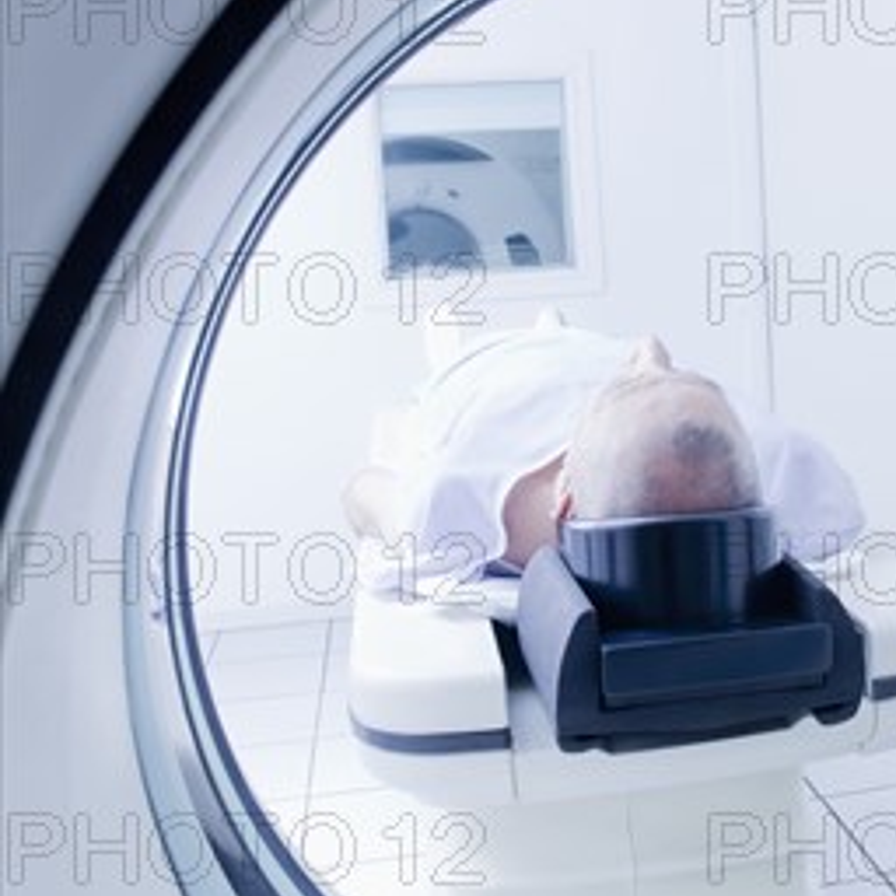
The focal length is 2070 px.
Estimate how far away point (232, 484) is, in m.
2.983
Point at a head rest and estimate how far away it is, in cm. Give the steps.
Pixel: (673, 565)
Opposite edges: (568, 568), (778, 558)
Apparent span = sqrt((778 - 568)**2 + (568 - 558)**2) = 210 px
True span ~ 18.9 cm
Depth = focal length * true span / apparent span = 2070 * 18.9 / 210 = 186.3 cm
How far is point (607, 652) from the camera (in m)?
1.788
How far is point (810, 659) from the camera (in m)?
1.819
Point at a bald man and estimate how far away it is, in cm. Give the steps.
Pixel: (579, 460)
Opposite edges: (355, 477), (824, 449)
Apparent span = sqrt((824 - 355)**2 + (477 - 449)**2) = 470 px
True span ~ 48.3 cm
Depth = focal length * true span / apparent span = 2070 * 48.3 / 470 = 212.7 cm
